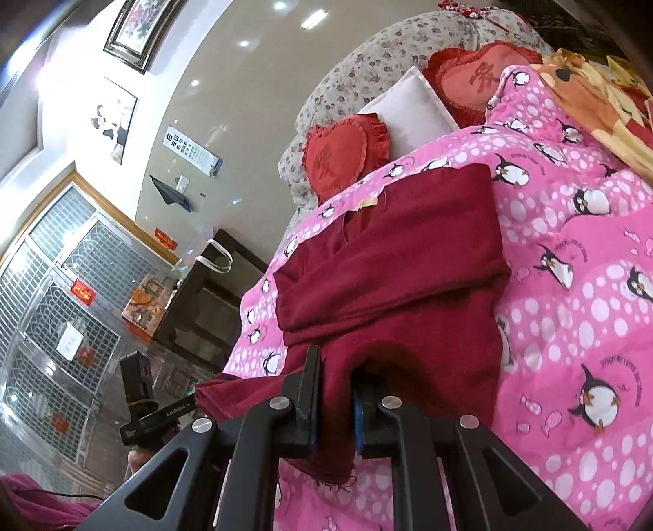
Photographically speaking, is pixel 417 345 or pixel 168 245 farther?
pixel 168 245

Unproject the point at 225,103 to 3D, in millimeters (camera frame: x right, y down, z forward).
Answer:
(-593, -1079, 1070)

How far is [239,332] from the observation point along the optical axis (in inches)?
104.26

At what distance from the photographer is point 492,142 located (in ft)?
0.779

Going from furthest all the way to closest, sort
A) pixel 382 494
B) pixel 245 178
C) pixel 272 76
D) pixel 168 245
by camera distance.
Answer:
pixel 168 245 → pixel 245 178 → pixel 272 76 → pixel 382 494

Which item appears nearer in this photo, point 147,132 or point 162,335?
point 147,132

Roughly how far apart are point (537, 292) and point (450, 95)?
0.749 meters

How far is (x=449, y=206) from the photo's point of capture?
235 mm

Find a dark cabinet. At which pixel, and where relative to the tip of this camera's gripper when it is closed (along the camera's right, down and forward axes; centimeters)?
(204,302), offset (-132.0, 9.5, 232.8)

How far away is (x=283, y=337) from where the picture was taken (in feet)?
1.442

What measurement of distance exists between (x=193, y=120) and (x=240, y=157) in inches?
17.05

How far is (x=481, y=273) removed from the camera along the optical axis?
190 millimetres

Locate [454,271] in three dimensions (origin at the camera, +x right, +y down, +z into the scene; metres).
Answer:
(0.117, -0.018, 0.212)

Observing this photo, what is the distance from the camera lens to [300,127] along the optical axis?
915mm

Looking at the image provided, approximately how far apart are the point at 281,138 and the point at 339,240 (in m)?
1.151

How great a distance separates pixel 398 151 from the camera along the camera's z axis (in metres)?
0.650

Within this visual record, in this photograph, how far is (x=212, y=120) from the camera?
115.9 centimetres

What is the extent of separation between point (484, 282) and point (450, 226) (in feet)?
0.239
